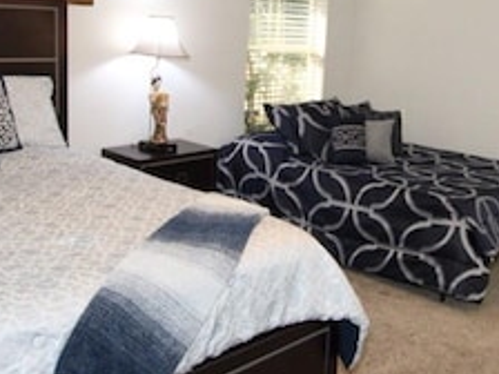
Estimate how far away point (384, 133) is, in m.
4.859
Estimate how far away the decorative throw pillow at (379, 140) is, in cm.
464.1
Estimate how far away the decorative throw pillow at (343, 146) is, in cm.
452.3
